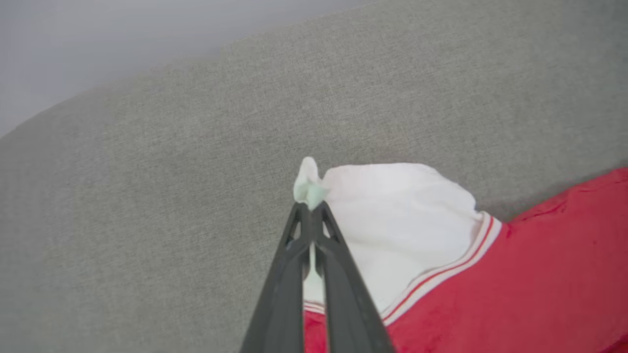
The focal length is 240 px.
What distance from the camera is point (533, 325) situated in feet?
0.591

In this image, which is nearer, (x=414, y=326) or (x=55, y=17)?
(x=414, y=326)

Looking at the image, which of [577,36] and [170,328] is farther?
[577,36]

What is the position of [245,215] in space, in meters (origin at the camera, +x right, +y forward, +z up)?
(-0.059, 0.210, -0.042)

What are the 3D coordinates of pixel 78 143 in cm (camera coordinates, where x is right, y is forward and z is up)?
(-23.1, 22.8, 2.4)

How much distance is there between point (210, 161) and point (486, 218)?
23.9 centimetres

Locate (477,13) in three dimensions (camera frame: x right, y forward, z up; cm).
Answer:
(17.2, 24.4, 16.3)

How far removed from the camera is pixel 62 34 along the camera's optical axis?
294mm

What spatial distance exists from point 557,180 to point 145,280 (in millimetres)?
389

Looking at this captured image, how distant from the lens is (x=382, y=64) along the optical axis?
0.797ft

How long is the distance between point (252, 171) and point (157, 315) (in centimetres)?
14.7

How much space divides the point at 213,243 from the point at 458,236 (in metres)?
0.200

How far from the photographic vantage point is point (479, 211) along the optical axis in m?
0.213

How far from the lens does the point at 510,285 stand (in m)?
0.185

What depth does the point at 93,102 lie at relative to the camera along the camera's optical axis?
23.7cm

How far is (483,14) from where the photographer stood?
244 millimetres

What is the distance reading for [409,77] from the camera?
0.239 m

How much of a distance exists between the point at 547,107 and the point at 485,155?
91mm

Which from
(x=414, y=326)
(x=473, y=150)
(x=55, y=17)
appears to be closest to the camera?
(x=414, y=326)

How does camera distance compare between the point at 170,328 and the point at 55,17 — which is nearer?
the point at 170,328

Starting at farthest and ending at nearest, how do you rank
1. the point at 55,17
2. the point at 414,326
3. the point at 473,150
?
the point at 55,17 → the point at 473,150 → the point at 414,326

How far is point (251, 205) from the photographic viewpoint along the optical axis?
21.2 centimetres

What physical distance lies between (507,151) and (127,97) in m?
0.376
